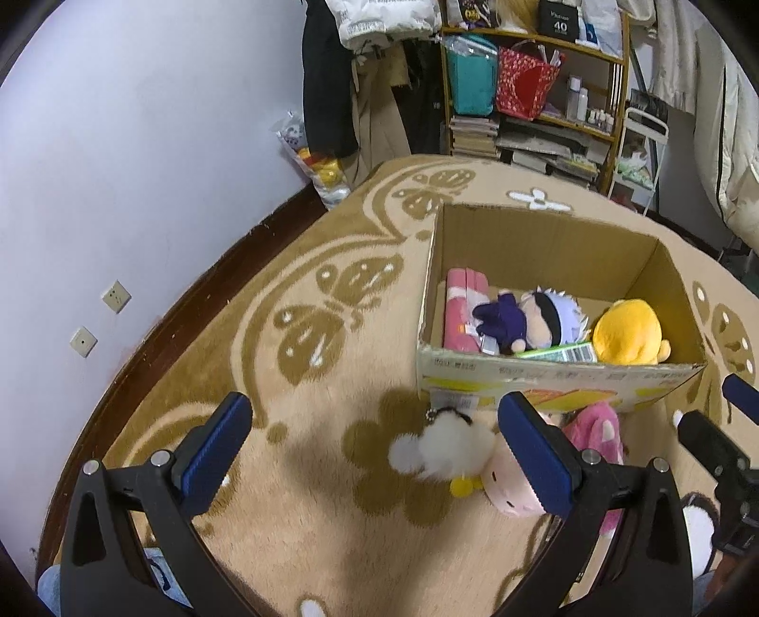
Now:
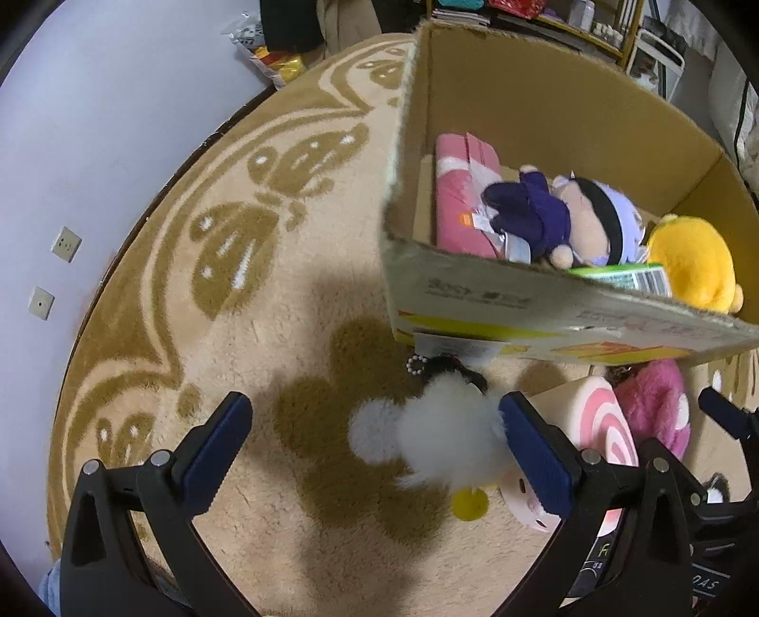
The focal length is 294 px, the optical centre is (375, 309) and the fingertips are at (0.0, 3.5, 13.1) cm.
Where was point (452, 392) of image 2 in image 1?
[450, 420]
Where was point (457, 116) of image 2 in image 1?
[460, 257]
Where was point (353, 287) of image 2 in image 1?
[394, 369]
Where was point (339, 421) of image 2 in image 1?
[383, 447]
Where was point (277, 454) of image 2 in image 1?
[342, 465]
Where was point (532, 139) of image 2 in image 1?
[509, 267]
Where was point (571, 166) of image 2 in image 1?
[540, 281]
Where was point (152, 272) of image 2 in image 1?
[241, 345]
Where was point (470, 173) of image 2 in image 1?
[466, 298]
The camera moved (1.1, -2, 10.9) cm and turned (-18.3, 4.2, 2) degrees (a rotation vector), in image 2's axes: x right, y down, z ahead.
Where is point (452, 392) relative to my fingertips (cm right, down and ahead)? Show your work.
In image 1: (450, 420)
Lens distortion: too large to triangulate
Estimated depth: about 10.9 cm
Right of the camera: about 3.0 cm
Down from the camera: about 3.3 cm
Offset = (right, down, depth) - fingertips = (3.0, 3.3, 10.9) - (0.0, 3.5, 13.1) = (3.0, -0.2, -2.2) cm
Between the fingers? maybe
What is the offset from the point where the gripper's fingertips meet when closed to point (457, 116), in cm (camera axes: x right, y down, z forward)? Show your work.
In image 1: (460, 257)
Lens distortion: too large to triangulate
Estimated depth: about 15.2 cm
Right of the camera: about 5.2 cm
Down from the camera: about -12.3 cm
Offset = (right, down, depth) - fingertips = (5.2, -12.3, 15.2) - (0.0, 3.5, 13.1) = (5.2, -15.8, 2.1) cm
Between the fingers? no
